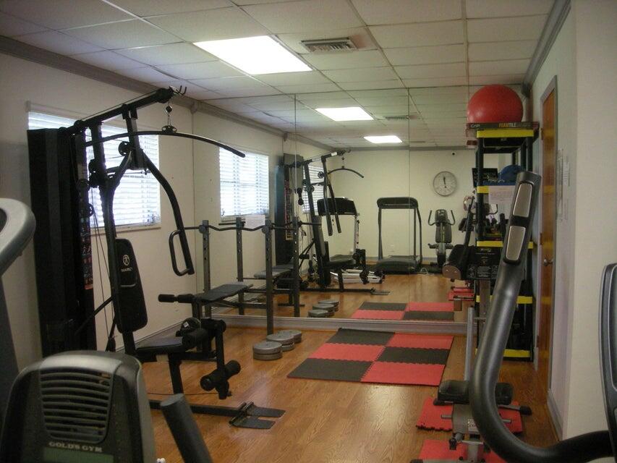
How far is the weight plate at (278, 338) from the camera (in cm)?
578.0
